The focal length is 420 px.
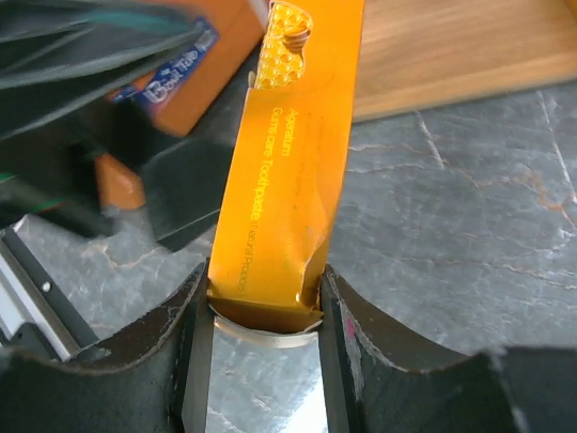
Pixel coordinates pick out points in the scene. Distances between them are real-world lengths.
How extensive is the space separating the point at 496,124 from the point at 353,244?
14.3 cm

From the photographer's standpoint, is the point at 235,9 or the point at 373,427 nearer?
the point at 373,427

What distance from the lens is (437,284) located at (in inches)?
11.66

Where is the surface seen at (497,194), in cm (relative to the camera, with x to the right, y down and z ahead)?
(15.0, -1.6, 30.4)

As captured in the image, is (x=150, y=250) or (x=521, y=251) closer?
(x=521, y=251)

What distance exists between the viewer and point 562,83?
31.7 cm

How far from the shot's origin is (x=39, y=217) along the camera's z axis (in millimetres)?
161

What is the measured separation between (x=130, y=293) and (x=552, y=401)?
1.325ft

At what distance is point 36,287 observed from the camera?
0.451 meters

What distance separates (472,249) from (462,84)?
132 mm

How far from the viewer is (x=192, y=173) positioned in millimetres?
213

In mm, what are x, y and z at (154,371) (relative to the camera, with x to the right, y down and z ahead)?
(-21, 25, 65)

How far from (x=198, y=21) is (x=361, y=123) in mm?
265

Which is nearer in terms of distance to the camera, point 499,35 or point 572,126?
point 572,126

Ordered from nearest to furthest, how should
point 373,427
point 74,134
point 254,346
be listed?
1. point 373,427
2. point 74,134
3. point 254,346

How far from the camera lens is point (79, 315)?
0.410m

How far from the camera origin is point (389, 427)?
2.40 inches

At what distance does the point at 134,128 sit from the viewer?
235mm

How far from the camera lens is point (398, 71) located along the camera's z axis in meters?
0.359

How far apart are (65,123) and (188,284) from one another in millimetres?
116

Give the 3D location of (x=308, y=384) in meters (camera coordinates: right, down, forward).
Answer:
(0.014, 0.121, 0.302)

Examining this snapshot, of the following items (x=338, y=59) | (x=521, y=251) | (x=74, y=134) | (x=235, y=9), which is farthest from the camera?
(x=235, y=9)

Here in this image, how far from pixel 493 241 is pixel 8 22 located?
0.296m
